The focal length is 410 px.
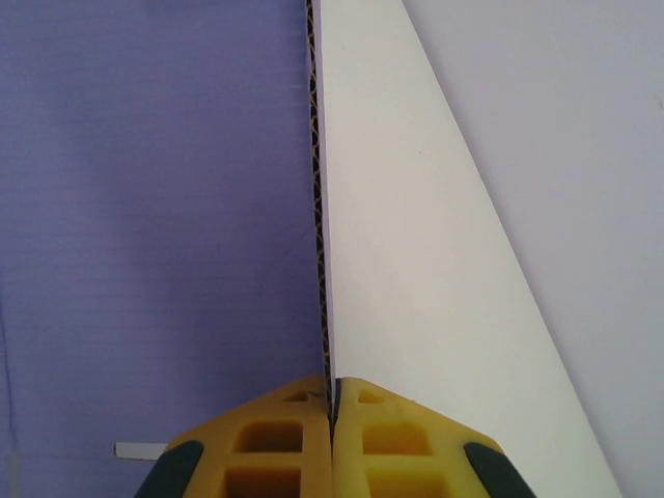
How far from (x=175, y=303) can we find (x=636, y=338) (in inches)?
19.93

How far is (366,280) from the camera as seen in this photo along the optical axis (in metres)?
0.291

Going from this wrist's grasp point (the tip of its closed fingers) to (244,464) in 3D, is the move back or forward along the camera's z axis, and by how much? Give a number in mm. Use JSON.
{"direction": "back", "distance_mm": 34}

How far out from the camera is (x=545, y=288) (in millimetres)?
489

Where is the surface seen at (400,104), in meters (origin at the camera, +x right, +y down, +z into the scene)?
(0.064, -0.139, 0.390)

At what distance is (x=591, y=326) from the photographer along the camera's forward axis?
47.4cm

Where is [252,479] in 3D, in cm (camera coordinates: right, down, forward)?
(-1.2, 3.5, 6.0)

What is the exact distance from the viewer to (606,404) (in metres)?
0.503

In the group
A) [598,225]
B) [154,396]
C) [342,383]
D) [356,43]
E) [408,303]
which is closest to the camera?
[342,383]

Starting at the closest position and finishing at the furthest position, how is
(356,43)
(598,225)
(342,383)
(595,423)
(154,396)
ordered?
(342,383), (154,396), (356,43), (598,225), (595,423)

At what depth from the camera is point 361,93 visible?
13.72 inches

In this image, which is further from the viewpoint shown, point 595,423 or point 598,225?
point 595,423

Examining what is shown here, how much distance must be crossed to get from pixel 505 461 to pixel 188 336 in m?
0.113

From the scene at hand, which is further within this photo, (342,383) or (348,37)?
(348,37)

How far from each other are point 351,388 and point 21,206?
0.128 m

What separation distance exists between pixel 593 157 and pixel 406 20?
248 millimetres

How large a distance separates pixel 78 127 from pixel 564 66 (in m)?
0.426

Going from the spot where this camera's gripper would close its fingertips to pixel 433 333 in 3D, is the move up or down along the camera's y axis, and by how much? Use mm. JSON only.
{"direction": "down", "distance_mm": 34}

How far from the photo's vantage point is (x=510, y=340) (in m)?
0.421

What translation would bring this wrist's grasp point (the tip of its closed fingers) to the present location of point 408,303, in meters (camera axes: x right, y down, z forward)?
(0.057, 0.008, 0.225)

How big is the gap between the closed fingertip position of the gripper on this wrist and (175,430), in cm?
7.5

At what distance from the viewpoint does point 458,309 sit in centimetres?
36.6

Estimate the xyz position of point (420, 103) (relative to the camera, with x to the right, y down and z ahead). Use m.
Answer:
(0.089, -0.150, 0.418)

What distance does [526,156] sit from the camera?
0.444 metres

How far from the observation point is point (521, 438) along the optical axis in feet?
1.262

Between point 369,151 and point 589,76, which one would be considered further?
point 589,76

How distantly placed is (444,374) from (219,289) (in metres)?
0.242
